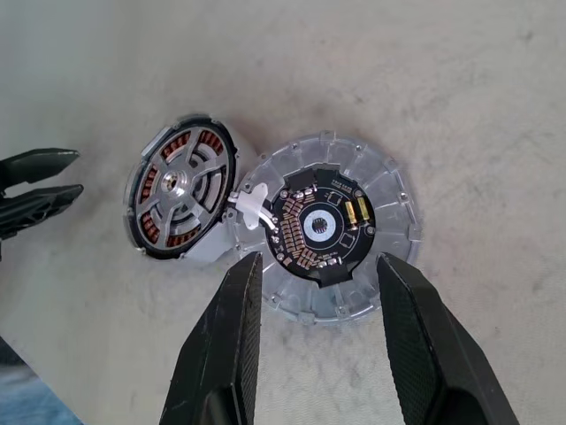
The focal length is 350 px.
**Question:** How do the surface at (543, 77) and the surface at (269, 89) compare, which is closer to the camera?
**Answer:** The surface at (543, 77)

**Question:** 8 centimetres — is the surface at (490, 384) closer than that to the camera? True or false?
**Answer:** True

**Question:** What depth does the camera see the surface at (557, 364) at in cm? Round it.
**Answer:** ~14 centimetres

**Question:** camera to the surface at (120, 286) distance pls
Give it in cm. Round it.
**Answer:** ~27 centimetres

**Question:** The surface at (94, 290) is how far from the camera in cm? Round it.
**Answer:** ~29 centimetres

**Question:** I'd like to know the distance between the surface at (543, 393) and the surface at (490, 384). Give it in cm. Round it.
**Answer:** ~11 centimetres

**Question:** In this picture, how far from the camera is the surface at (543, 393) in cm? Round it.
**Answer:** ~14 centimetres

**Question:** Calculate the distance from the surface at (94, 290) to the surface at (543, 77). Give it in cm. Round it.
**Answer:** ~33 centimetres

